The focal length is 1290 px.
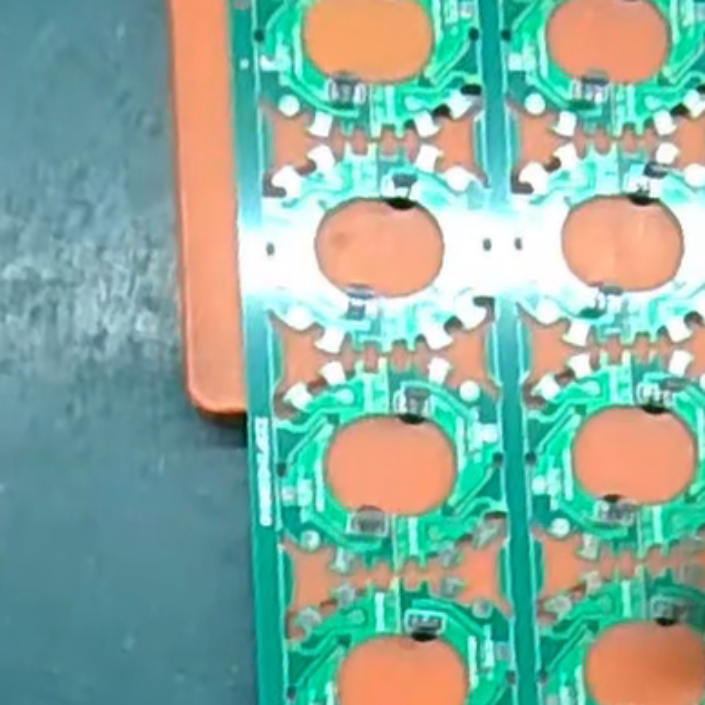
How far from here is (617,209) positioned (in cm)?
21.0

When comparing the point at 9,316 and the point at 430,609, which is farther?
the point at 9,316

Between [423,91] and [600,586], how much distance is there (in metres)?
0.083

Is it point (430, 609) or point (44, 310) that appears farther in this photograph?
point (44, 310)

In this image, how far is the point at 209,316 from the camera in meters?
0.205

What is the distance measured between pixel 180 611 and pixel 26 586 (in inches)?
0.98

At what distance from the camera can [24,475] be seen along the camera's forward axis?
215 mm

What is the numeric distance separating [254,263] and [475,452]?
0.045m

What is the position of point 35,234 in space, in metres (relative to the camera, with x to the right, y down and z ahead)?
(-0.051, -0.019, 0.223)

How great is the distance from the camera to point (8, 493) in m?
0.215

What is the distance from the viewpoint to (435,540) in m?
0.199

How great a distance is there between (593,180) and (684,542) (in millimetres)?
60

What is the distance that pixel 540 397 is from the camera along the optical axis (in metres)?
0.203

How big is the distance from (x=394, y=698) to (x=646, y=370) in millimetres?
66

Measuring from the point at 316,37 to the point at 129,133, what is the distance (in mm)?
37

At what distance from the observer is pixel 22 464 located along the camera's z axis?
0.215 m

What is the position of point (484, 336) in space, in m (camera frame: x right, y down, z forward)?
(0.021, -0.002, 0.205)

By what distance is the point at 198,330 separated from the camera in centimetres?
20.5

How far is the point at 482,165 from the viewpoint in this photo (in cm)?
21.0

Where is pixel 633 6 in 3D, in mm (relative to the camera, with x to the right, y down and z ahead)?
(46, -56, 217)
